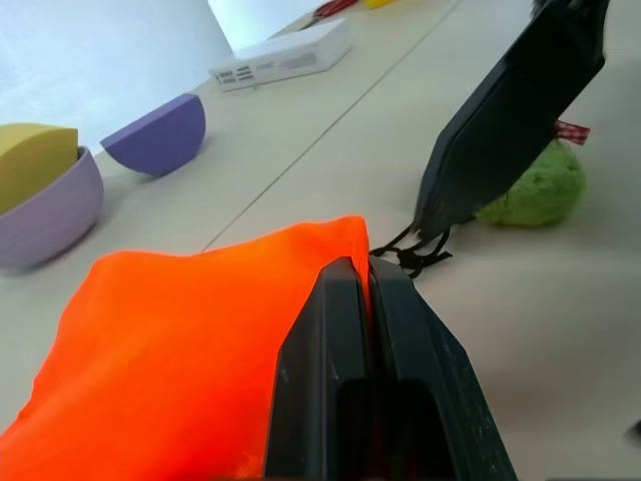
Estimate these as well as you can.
Input: Find the real distance, not the image one, between the small green ball at x=537, y=191 and the spot at pixel x=486, y=211. Use a full sentence.
Output: The distance separating the small green ball at x=537, y=191 and the spot at pixel x=486, y=211 is roughly 0.9 inches.
Input: Which object, the spot at pixel x=360, y=304 or the small green ball at x=537, y=191, has more distance to the camera? Use a full sentence.
Output: Of the spot at pixel x=360, y=304 and the small green ball at x=537, y=191, the one with the larger depth is the small green ball at x=537, y=191.
Input: What distance separates the spot at pixel x=226, y=207 from the camera? Use a full sentence.
Output: The distance between the lens and the spot at pixel x=226, y=207 is 11.6 inches.
Input: What is the depth value of the spot at pixel x=444, y=200? Use a full sentence.
Output: Seen from the camera, the spot at pixel x=444, y=200 lies at a depth of 5.0 inches.
Input: Please report the distance between the lens and the spot at pixel x=609, y=453. Use a full sentence.
Output: From the lens, the spot at pixel x=609, y=453 is about 3.9 inches away.
Input: how far between the spot at pixel x=226, y=207 and the spot at pixel x=609, y=453
Use a full sentence.
Output: The straight-line distance between the spot at pixel x=226, y=207 and the spot at pixel x=609, y=453 is 10.0 inches.
Input: Which one is more in the foreground, the spot at pixel x=317, y=148 or the spot at pixel x=486, y=211? Use a full sentence.
Output: Of the spot at pixel x=317, y=148 and the spot at pixel x=486, y=211, the camera is closer to the spot at pixel x=486, y=211.
